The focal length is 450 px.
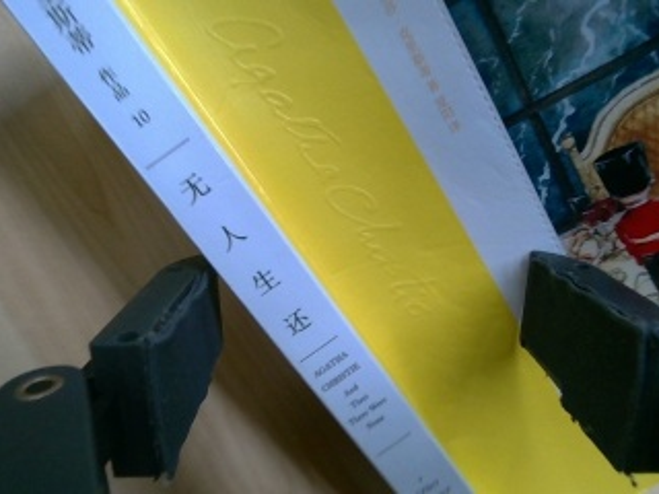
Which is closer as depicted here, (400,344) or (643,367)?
(643,367)

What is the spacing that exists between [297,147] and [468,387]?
8.4 cm

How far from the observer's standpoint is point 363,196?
121 millimetres

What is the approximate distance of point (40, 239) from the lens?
134 mm

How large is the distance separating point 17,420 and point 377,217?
90 mm

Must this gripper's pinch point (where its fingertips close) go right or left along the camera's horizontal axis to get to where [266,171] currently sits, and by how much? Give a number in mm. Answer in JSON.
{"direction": "left", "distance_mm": 26}

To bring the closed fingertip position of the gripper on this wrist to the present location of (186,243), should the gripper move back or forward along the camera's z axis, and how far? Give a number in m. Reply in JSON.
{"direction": "forward", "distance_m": 0.051}

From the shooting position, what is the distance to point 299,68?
0.377 feet

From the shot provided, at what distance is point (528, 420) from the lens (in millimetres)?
131

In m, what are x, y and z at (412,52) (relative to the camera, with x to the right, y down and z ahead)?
(0.021, -0.050, 0.114)

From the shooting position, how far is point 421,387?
0.128m

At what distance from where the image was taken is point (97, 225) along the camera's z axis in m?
0.148

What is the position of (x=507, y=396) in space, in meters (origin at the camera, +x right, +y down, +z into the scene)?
(0.052, 0.044, 0.131)

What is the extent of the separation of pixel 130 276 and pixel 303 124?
7.5 cm

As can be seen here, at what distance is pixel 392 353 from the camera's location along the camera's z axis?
0.126 meters

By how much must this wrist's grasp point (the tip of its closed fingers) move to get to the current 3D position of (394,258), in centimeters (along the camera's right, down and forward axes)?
(0.8, -0.3, 1.2)

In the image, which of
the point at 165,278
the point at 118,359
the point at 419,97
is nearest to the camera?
the point at 118,359

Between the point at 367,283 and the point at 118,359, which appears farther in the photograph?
the point at 367,283

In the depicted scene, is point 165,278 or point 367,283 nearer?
point 165,278

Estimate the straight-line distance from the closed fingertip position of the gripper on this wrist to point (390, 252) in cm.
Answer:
1.4

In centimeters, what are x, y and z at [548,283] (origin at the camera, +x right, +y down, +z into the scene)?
(4.7, 0.8, 9.5)

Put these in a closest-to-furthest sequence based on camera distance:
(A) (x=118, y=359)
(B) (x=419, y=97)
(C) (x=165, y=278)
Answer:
(A) (x=118, y=359) → (C) (x=165, y=278) → (B) (x=419, y=97)

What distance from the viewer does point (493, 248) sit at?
122 mm

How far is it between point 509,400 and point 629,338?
0.218 feet

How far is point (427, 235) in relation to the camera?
0.124 meters

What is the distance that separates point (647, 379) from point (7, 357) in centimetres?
13.6
